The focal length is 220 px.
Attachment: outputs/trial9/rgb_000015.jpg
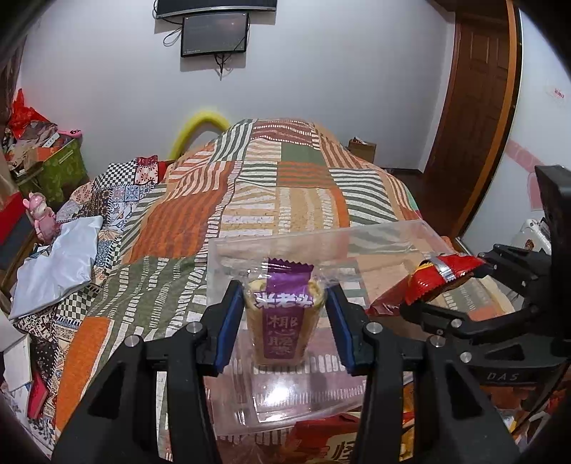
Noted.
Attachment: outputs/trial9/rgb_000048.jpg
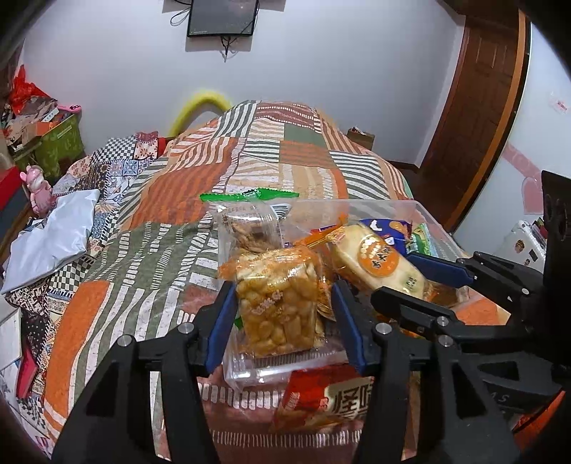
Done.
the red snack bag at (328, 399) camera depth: 9.1cm
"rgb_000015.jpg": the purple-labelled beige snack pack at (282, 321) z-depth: 10.5cm
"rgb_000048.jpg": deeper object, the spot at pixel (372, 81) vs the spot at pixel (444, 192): the spot at pixel (444, 192)
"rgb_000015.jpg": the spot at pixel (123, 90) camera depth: 89.1cm
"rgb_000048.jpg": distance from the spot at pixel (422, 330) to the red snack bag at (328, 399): 6.2cm
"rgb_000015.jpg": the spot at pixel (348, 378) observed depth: 16.2cm
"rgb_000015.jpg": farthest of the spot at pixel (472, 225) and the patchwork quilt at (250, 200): the spot at pixel (472, 225)
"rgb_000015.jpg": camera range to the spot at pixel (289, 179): 42.8cm
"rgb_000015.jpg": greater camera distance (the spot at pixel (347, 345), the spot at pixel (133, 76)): the spot at pixel (133, 76)
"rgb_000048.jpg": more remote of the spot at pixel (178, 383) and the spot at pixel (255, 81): the spot at pixel (255, 81)
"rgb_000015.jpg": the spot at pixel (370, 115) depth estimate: 153.4cm
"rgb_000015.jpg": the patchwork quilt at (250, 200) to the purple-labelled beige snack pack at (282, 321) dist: 26.8cm
